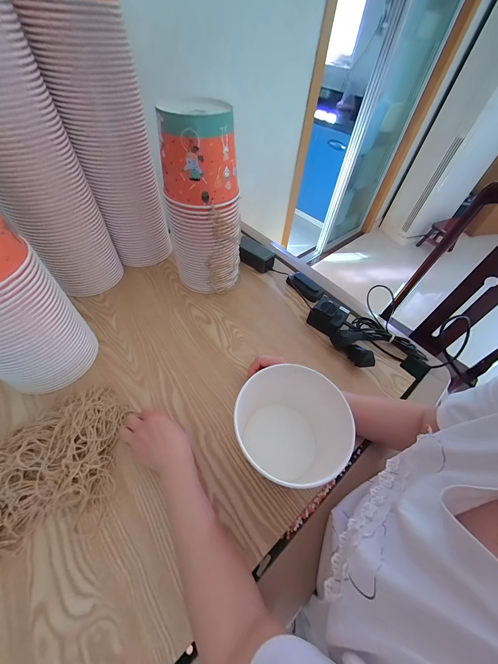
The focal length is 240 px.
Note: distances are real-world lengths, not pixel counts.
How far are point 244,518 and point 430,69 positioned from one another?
240.2 centimetres

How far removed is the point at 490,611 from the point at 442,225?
2761 mm

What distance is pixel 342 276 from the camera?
201.5 cm

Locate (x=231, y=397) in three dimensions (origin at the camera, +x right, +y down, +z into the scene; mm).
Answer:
(-35, 130, 486)

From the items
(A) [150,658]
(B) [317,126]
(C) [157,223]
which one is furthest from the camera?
(B) [317,126]

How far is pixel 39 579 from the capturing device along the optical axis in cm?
31.6

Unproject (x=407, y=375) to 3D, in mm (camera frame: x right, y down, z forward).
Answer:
(352, 96, 542)

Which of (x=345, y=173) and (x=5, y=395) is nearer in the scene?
(x=5, y=395)

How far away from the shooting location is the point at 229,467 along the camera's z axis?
0.408 m

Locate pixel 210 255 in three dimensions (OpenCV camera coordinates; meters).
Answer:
(-0.088, -0.174, 0.557)

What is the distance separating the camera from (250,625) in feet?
0.816

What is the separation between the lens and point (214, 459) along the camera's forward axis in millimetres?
412

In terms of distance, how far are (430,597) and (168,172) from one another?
61.6 centimetres

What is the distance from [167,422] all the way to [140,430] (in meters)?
0.041

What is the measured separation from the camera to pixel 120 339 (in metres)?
0.548

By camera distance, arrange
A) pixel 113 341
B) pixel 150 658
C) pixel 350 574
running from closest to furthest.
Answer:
pixel 350 574 < pixel 150 658 < pixel 113 341

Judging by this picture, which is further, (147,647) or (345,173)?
(345,173)

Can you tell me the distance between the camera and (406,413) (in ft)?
1.360

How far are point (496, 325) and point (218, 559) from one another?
116.1 centimetres

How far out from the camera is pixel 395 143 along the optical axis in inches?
72.62

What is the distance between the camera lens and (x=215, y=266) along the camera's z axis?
57.9 cm

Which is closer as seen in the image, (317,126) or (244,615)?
(244,615)

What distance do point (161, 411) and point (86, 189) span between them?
484mm
